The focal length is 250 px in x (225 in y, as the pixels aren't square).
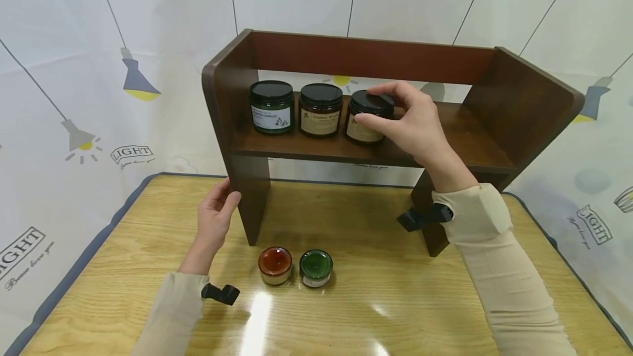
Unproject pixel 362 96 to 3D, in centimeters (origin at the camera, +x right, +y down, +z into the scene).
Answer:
(6.2, -12.2, 33.1)

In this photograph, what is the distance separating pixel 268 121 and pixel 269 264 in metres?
0.279

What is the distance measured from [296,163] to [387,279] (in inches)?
14.21

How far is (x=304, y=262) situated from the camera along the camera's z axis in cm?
44.3

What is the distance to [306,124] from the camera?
340 millimetres

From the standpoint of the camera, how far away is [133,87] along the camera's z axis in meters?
0.480

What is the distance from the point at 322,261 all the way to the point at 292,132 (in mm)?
258

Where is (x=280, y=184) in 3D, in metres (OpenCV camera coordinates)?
(-0.094, 0.019, 0.656)

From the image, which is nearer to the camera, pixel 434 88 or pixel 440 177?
pixel 440 177

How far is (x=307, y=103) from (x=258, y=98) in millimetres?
64

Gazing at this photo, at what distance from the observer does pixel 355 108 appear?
12.84 inches

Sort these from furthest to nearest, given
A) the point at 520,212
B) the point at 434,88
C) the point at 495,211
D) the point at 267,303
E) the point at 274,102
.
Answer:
1. the point at 520,212
2. the point at 434,88
3. the point at 267,303
4. the point at 274,102
5. the point at 495,211

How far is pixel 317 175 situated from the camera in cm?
65.2

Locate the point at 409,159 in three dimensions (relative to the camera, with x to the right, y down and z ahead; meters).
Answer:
(0.126, -0.027, 0.332)

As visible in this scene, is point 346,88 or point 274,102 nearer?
point 274,102

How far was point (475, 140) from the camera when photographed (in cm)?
37.3

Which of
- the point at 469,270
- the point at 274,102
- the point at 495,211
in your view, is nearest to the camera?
the point at 495,211

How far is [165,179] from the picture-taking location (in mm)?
664

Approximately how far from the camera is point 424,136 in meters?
0.268

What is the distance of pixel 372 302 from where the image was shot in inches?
18.20

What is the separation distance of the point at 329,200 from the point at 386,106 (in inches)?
13.97

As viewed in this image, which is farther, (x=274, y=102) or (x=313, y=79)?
(x=313, y=79)

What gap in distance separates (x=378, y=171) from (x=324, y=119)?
35.0 cm
